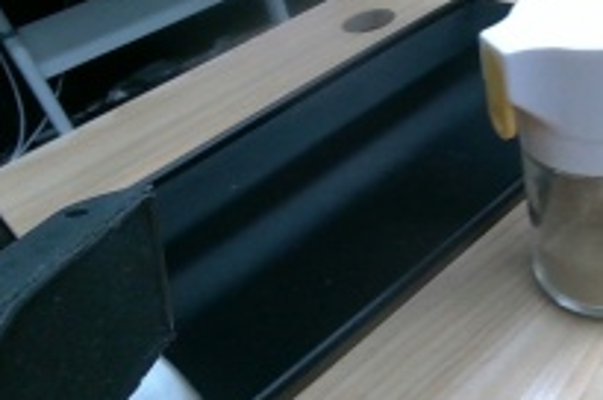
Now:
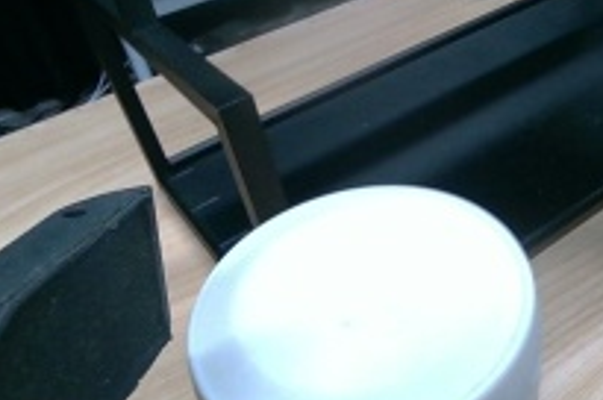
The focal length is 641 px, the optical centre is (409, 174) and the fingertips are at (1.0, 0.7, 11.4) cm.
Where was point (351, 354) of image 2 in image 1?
out of view
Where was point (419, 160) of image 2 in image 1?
[290, 217]
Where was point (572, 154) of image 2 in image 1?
[434, 197]
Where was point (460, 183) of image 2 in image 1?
[327, 239]
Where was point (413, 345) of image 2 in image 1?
out of view
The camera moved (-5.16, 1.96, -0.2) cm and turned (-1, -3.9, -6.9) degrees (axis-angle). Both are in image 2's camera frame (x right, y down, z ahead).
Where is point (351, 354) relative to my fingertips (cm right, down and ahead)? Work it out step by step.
Match in image 1: out of view, so can't triangulate
Estimated depth ≈ 9.4 cm
Right of the camera = (x − centre x) × depth / focal length = (351 − 409) × 9.4 / 641 = -0.9 cm
Down from the camera = (y − centre y) × depth / focal length = (354 − 174) × 9.4 / 641 = 2.6 cm
From the fingertips = (right, down, depth) − fingertips = (-0.9, 2.6, 9.4) − (1.0, 0.7, 11.4) = (-1.9, 1.9, -2.0) cm
Between the fingers? maybe
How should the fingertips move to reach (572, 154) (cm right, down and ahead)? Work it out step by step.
Match in image 1: (434, 197)
Lens distortion: small
With the camera's turn undone = (434, 197) rotated by (1, 3.9, 6.9) degrees = (475, 191)
Parallax in x = 475 − 572 = -97 px
Pixels from centre = 475 − 409 = 66 px
Depth = (focal length × move right − pixels from centre × move ahead) / parallax = (641 × (-5.16) − 66 × (-0.2)) / (-97) = (-3307.56 − (-13.2)) / (-97) = -3294.36 / (-97) = 34.0 cm
Right of the camera = (x − centre x) × depth / focal length = (572 − 409) × 34.0 / 641 = 8.6 cm
Down from the camera = (y − centre y) × depth / focal length = (154 − 174) × 34.0 / 641 = -1.1 cm
From the fingertips = (right, down, depth) − fingertips = (8.6, -1.1, 34.0) − (1.0, 0.7, 11.4) = (7.6, -1.8, 22.6) cm
Between the fingers? no
